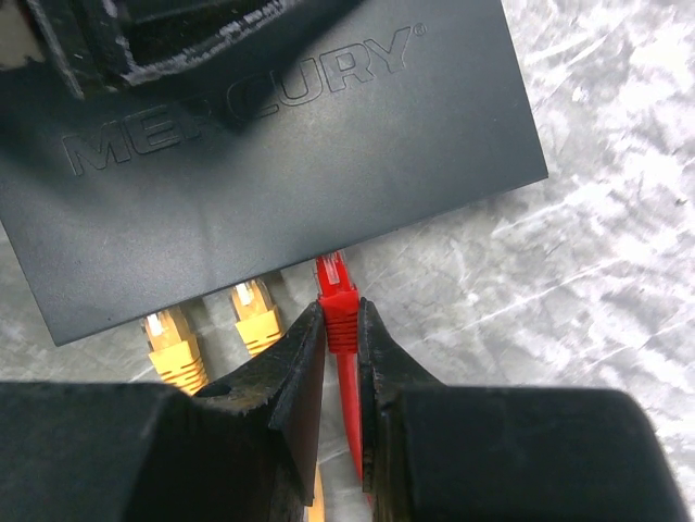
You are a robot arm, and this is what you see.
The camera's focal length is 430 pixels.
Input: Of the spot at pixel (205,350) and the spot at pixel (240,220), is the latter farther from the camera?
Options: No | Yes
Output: No
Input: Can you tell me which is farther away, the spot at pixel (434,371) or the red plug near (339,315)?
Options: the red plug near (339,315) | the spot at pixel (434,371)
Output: the spot at pixel (434,371)
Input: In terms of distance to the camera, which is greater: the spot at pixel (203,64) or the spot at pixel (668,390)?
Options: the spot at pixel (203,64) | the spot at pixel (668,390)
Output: the spot at pixel (668,390)
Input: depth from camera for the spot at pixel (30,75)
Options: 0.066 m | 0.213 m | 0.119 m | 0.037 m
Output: 0.119 m
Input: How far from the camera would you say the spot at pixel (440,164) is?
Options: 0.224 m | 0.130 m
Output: 0.130 m
